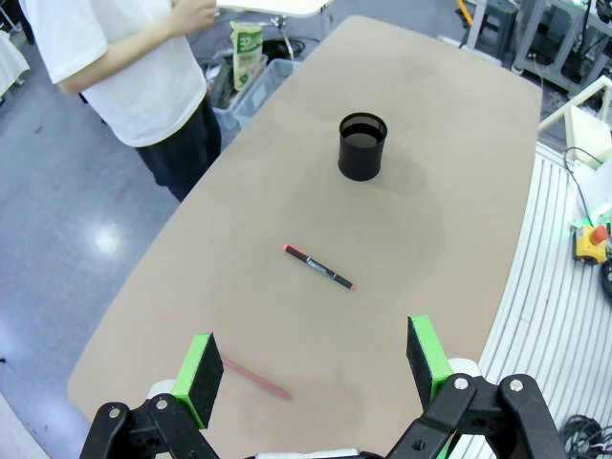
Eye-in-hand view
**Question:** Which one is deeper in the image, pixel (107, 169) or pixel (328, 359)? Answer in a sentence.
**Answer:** It would be pixel (107, 169).

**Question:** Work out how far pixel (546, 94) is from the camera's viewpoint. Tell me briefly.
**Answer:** Maybe 76.9 inches.

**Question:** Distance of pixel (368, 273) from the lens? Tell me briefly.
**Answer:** Close to 22.4 inches.

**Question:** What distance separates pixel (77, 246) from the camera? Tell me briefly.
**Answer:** 66.5 inches, roughly.

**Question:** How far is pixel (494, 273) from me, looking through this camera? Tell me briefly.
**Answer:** Depth: 21.9 inches.

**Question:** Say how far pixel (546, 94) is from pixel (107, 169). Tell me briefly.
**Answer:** About 120.2 inches, straight-line.

